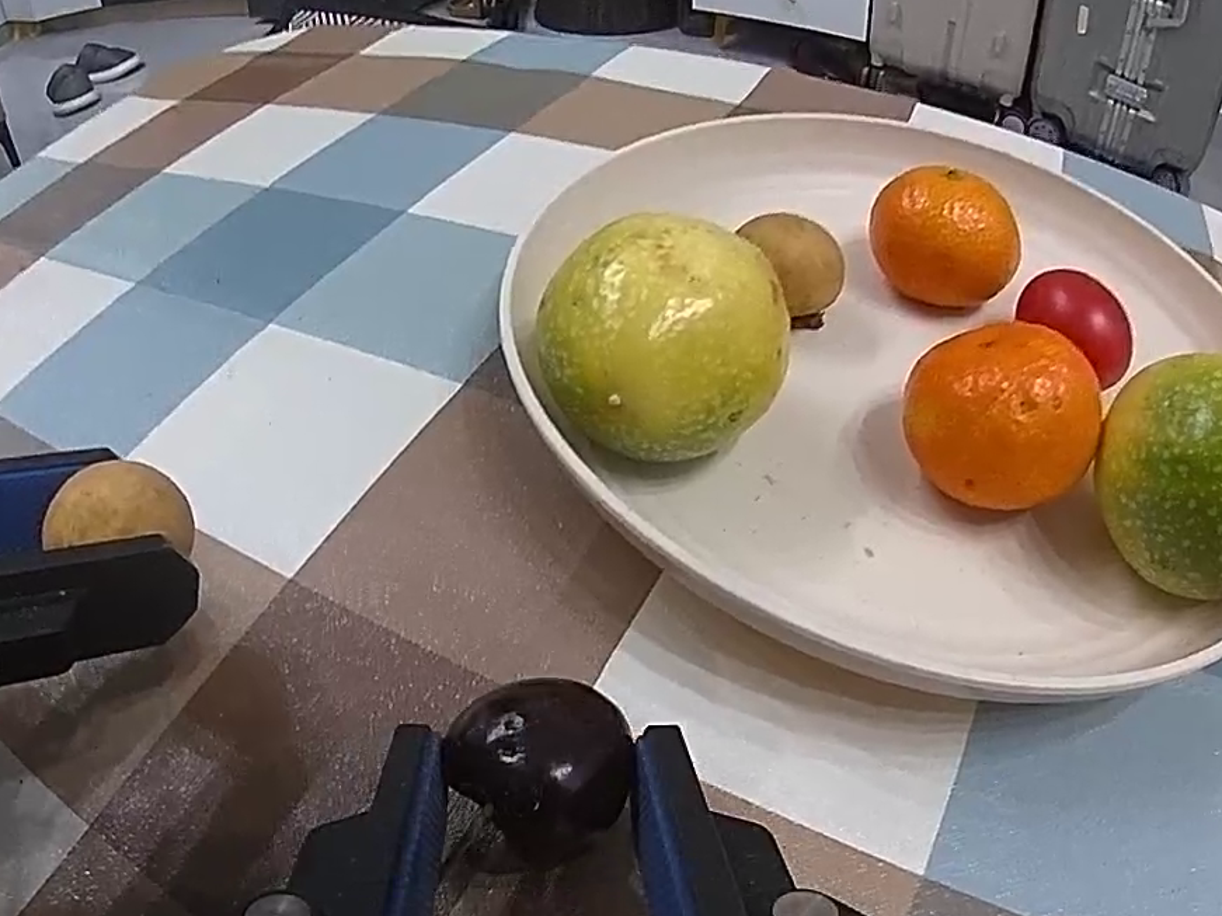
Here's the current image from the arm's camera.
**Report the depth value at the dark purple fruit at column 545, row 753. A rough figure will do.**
112 millimetres

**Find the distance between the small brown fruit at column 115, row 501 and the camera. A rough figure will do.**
131 millimetres

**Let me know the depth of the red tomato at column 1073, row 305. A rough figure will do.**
169 millimetres

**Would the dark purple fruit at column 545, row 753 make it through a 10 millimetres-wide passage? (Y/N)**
N

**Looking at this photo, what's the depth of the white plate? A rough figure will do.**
164 millimetres

